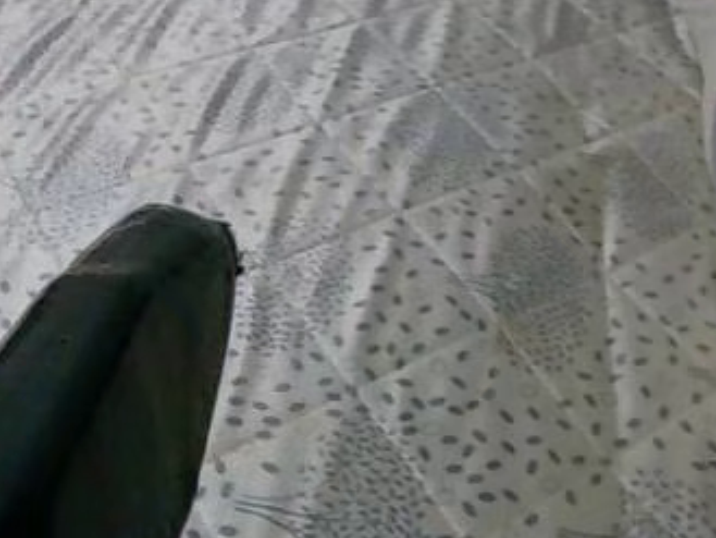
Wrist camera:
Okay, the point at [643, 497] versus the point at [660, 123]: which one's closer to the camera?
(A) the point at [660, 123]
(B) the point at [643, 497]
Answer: (B) the point at [643, 497]
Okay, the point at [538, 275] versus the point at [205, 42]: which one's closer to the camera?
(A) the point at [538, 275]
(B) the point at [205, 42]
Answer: (A) the point at [538, 275]
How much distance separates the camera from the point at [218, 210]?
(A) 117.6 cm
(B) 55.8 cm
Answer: (B) 55.8 cm
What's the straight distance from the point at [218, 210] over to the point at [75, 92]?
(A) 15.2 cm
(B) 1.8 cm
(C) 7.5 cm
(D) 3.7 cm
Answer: (A) 15.2 cm
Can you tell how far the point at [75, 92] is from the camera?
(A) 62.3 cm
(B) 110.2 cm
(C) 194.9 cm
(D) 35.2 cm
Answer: (A) 62.3 cm
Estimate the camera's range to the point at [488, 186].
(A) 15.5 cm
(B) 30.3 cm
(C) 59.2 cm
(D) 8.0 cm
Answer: (C) 59.2 cm
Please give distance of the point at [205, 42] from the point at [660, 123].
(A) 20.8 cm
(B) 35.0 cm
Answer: (B) 35.0 cm
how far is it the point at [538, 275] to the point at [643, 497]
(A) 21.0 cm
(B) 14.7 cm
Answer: (B) 14.7 cm
